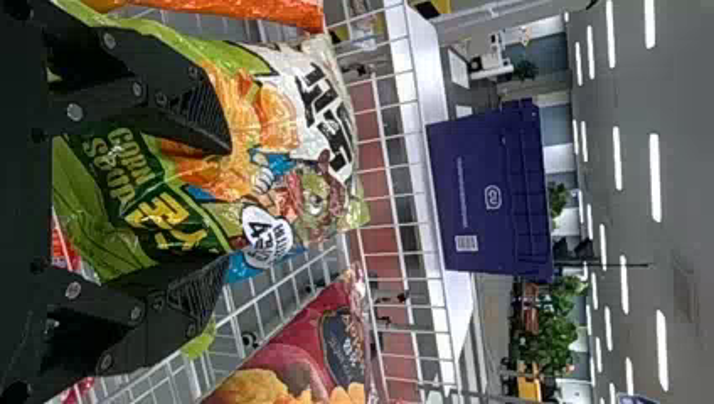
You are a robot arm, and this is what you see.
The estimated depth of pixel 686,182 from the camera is 443 cm.
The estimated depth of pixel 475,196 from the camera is 114 cm.
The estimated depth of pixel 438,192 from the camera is 120 cm.
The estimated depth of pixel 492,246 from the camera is 115 cm.
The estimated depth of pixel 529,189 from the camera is 106 cm.
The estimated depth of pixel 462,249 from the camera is 120 cm.
